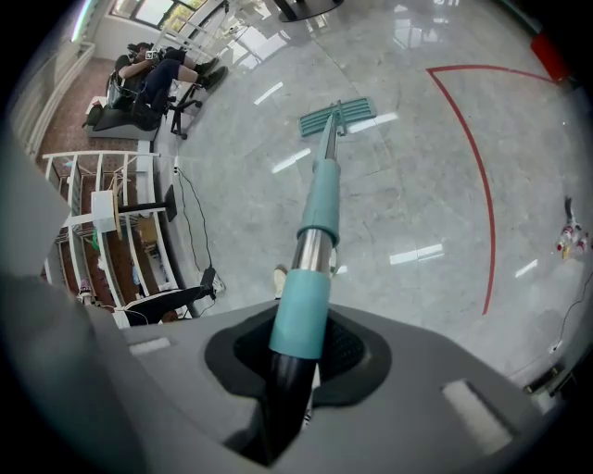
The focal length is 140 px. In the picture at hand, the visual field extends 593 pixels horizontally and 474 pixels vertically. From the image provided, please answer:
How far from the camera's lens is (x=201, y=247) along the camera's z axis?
1.08 metres

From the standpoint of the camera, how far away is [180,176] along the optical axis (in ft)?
3.56

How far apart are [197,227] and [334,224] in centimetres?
134.5

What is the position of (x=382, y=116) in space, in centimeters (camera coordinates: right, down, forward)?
(30.1, -45.4, 38.9)

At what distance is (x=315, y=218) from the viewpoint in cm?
9.8

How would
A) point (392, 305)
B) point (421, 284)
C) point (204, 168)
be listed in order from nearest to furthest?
point (421, 284)
point (392, 305)
point (204, 168)

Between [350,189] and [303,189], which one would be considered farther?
[303,189]

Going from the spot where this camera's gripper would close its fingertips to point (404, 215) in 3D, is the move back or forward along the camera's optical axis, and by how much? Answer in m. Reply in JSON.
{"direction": "forward", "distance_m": 0.341}

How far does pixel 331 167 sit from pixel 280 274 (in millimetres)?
657

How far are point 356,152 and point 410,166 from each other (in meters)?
0.21

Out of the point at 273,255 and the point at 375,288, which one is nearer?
the point at 375,288

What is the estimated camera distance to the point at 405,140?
38.0 cm

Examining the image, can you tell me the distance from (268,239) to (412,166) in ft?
2.38

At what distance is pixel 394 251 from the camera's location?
19.12 inches

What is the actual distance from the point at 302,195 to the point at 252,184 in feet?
1.01

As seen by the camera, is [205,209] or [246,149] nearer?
[246,149]

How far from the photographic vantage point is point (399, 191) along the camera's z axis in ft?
1.44

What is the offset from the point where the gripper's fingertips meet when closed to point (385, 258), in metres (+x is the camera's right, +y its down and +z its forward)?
(0.338, 0.043, 0.397)

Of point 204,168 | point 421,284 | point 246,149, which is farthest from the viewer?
point 204,168

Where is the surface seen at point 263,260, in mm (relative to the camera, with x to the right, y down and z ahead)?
(-228, 149, 773)

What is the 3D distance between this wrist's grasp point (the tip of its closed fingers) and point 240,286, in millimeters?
987

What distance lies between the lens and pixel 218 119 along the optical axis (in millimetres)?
740

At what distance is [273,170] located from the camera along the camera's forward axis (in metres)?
0.64

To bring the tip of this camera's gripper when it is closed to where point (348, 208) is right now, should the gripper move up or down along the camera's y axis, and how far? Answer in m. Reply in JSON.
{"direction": "up", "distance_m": 0.157}

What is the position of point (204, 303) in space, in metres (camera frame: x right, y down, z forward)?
(-1.147, 0.795, 1.313)

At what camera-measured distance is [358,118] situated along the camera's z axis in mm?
417

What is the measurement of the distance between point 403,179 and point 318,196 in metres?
0.50
